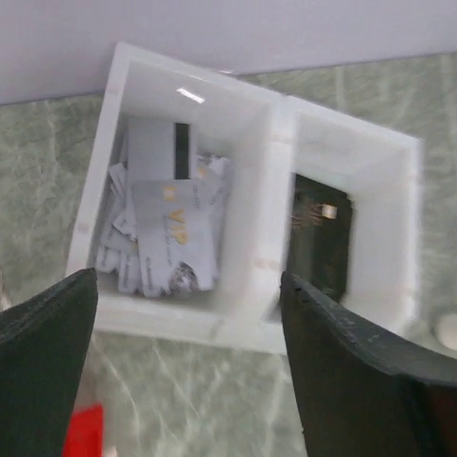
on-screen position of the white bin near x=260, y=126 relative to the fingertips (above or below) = above
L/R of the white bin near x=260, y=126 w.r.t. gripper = right
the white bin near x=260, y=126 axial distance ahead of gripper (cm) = 16.6
